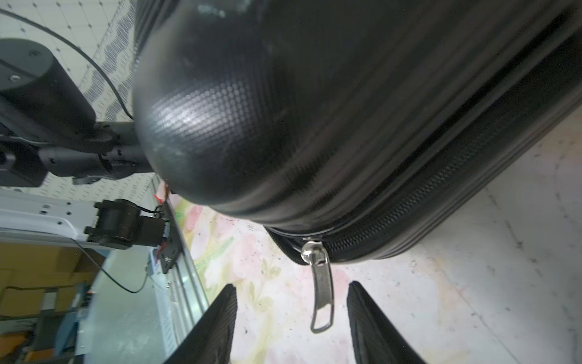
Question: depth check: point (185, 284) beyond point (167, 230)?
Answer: No.

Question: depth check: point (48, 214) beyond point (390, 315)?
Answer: Yes.

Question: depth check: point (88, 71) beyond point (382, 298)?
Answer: Yes.

